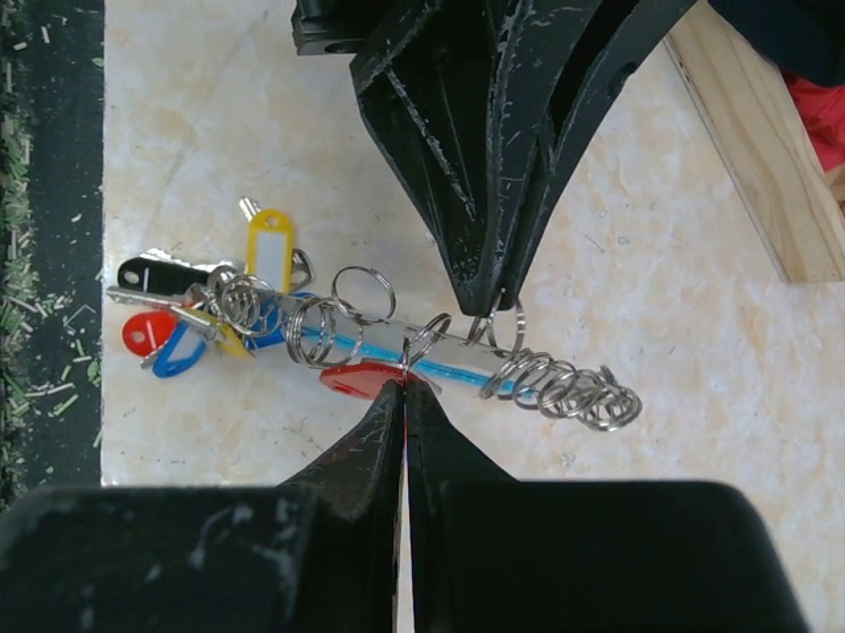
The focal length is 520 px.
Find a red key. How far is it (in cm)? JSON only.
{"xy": [148, 330], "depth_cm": 23.8}
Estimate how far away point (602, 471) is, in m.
0.353
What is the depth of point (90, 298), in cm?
24.4
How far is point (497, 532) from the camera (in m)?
0.032
